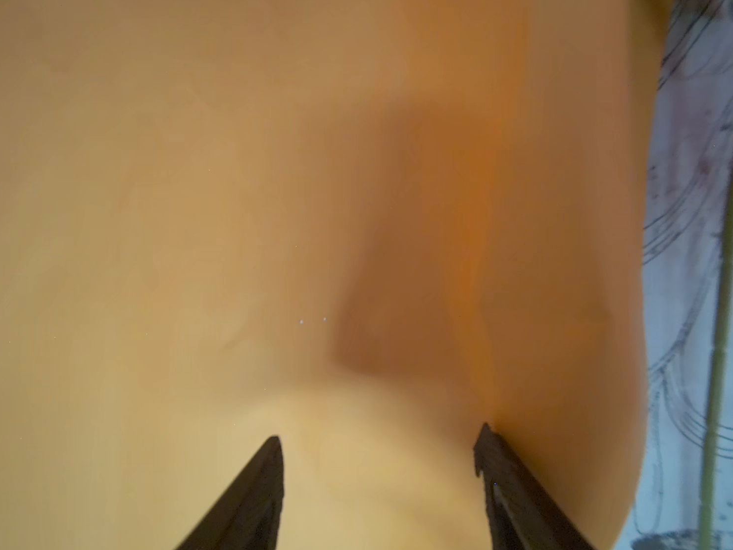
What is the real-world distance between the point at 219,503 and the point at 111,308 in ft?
0.31

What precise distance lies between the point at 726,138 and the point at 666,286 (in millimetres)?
47

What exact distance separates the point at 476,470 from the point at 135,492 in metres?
0.13

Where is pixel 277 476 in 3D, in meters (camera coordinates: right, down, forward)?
(-0.023, 0.048, 0.089)

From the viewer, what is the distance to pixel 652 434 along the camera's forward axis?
0.12 meters

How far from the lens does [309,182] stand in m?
0.12

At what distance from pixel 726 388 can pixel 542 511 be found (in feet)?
0.32

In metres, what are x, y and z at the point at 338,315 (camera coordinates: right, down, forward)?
(-0.010, 0.014, 0.126)

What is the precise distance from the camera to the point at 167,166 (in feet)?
0.40

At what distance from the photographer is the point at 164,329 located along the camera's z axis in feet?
0.42

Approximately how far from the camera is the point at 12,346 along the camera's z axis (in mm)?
139

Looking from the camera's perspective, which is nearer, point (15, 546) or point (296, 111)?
point (296, 111)

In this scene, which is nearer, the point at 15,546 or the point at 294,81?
the point at 294,81

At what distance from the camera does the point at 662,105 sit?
0.331 feet

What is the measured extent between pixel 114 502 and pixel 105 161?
0.12m

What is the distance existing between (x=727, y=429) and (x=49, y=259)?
0.827 ft

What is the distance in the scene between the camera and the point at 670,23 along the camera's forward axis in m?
0.10

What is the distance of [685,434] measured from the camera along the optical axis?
0.371ft

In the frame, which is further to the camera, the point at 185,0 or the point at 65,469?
the point at 65,469

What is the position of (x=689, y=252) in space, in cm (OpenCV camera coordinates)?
(10.7, -0.7, 10.5)

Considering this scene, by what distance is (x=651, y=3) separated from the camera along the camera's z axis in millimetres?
97
